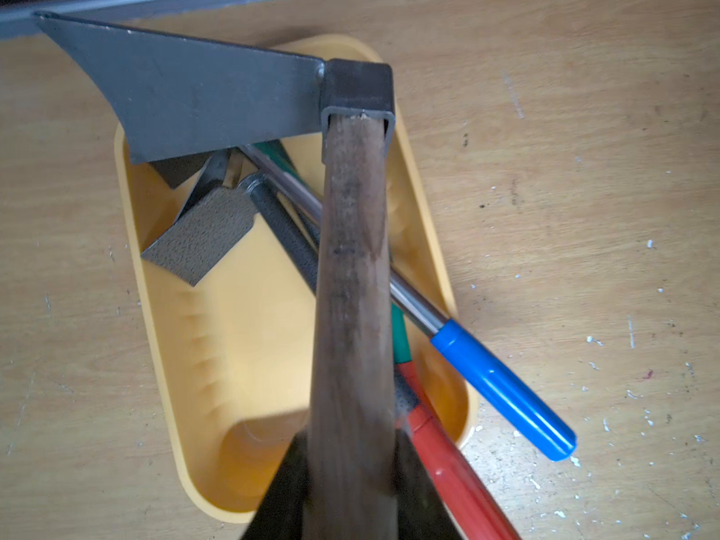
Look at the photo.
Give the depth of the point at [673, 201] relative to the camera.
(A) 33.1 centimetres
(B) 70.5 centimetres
(A) 33.1 centimetres
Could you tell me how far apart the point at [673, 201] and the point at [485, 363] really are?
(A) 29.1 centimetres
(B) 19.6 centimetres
(A) 29.1 centimetres
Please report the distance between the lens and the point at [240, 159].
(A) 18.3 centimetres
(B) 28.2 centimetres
(B) 28.2 centimetres
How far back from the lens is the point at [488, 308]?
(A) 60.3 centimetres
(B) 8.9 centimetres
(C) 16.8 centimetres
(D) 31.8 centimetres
(D) 31.8 centimetres
